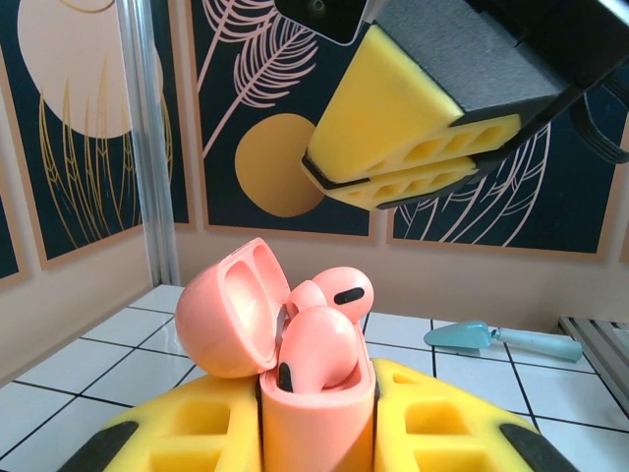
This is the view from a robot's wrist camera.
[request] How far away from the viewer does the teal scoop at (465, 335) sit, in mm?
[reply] 533 mm
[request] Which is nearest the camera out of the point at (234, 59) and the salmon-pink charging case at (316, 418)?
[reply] The salmon-pink charging case at (316, 418)
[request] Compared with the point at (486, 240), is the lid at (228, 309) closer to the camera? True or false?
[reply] True
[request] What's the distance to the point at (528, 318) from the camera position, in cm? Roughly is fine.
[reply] 64 cm
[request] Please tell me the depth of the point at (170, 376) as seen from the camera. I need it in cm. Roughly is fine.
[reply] 48 cm
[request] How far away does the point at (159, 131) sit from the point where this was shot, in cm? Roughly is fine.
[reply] 71 cm
